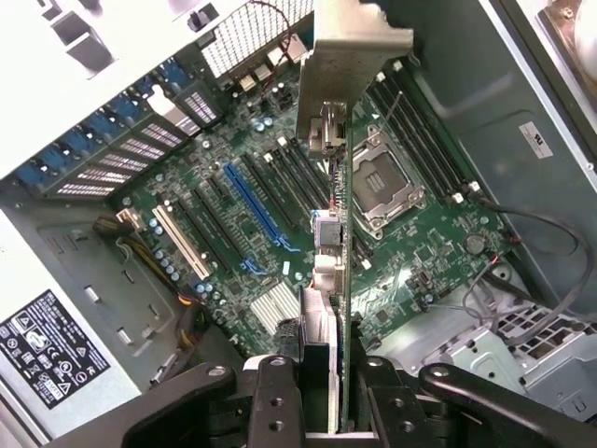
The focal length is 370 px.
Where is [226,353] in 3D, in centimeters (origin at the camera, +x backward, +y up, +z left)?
(-33.4, -11.4, 6.5)

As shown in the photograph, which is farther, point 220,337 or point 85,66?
point 85,66

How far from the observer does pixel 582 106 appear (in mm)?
231

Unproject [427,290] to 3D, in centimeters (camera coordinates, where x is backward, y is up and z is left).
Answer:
(-38.9, -6.6, -13.8)

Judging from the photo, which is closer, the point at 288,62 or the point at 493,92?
the point at 493,92

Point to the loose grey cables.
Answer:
(562,225)

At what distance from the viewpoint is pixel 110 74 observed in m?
0.222

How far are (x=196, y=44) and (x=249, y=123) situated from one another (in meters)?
0.142

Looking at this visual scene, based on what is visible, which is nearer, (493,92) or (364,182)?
(493,92)

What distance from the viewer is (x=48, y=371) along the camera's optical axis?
0.238 meters

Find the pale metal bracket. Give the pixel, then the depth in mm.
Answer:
(359, 42), 87 mm

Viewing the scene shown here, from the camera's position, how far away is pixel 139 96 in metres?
0.263

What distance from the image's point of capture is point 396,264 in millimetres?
387

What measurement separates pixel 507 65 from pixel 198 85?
0.713 ft

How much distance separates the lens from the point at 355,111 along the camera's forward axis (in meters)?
0.373

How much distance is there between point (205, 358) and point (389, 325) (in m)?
0.197

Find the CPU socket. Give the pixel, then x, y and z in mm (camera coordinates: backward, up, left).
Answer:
(382, 187), at (-379, 43, -88)

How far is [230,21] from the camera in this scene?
0.860 ft

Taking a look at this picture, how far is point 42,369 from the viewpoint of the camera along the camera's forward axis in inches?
9.36

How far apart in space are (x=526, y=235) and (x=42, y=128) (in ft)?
1.381
